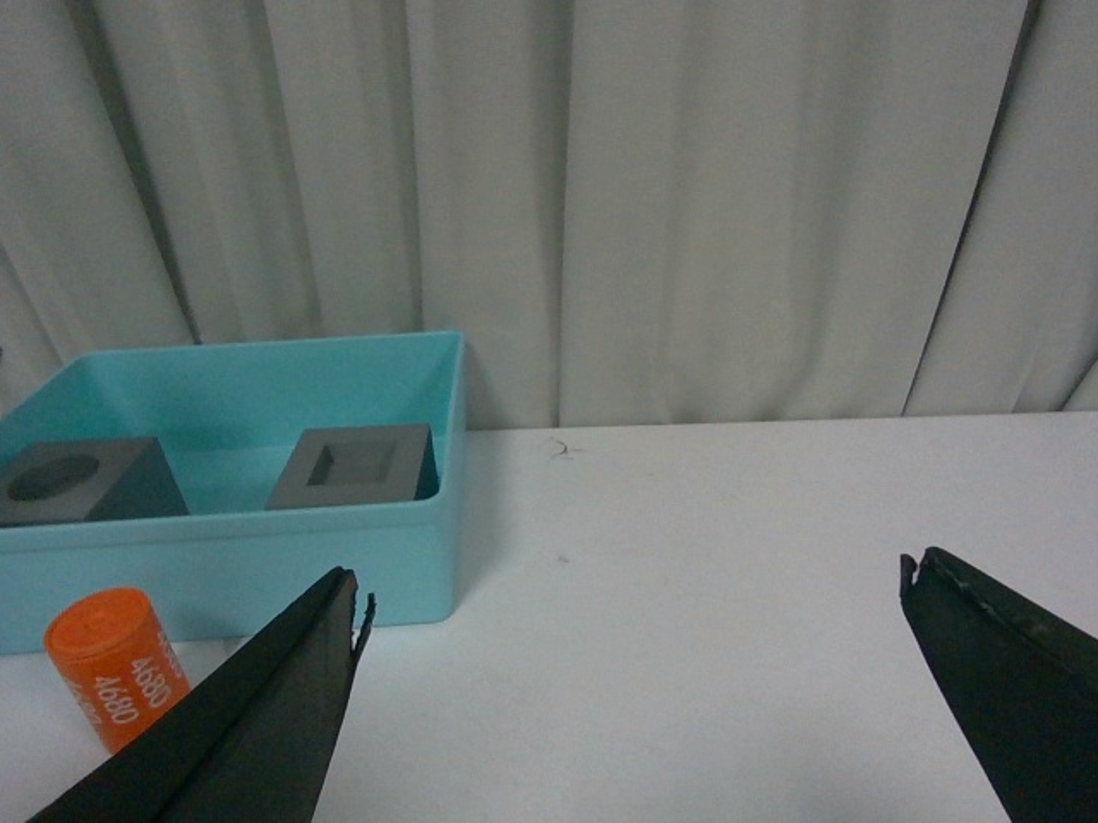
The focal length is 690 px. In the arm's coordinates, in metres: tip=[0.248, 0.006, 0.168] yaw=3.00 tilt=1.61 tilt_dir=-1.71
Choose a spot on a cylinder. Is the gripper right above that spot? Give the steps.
Cylinder: at (112, 666)
Spot straight below the gripper: below the picture
Offset right in the picture: about -0.220 m
Offset up in the picture: about 0.149 m
Picture right, in the arm's axes = (cos(yaw), sin(yaw)) = (cos(3.00), sin(3.00)) = (-0.990, 0.141)
Picture up, in the arm's axes = (-sin(yaw), cos(yaw)) = (-0.141, -0.990)
Move = offset right * picture right + offset up * picture up = -0.220 * (-0.990, 0.141) + 0.149 * (-0.141, -0.990) = (0.197, -0.179) m
New position = tip + move = (0.248, 0.006) + (0.197, -0.179) = (0.445, -0.173) m
Distance to move = sqrt(0.197^2 + (-0.179)^2) = 0.266 m
Lined up (within 0.02 m)? 0.266 >= 0.02, so no
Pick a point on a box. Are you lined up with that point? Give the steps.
Box: at (242, 549)
Spot straight below the gripper: below the picture
Offset right in the picture: about -0.185 m
Offset up in the picture: about 0.222 m
Picture right, in the arm's axes = (cos(yaw), sin(yaw)) = (cos(3.00), sin(3.00)) = (-0.990, 0.141)
Picture up, in the arm's axes = (-sin(yaw), cos(yaw)) = (-0.141, -0.990)
Move = offset right * picture right + offset up * picture up = -0.185 * (-0.990, 0.141) + 0.222 * (-0.141, -0.990) = (0.152, -0.246) m
New position = tip + move = (0.248, 0.006) + (0.152, -0.246) = (0.400, -0.240) m
Distance to move = sqrt(0.152^2 + (-0.246)^2) = 0.289 m
Lined up (within 0.02 m)? 0.289 >= 0.02, so no
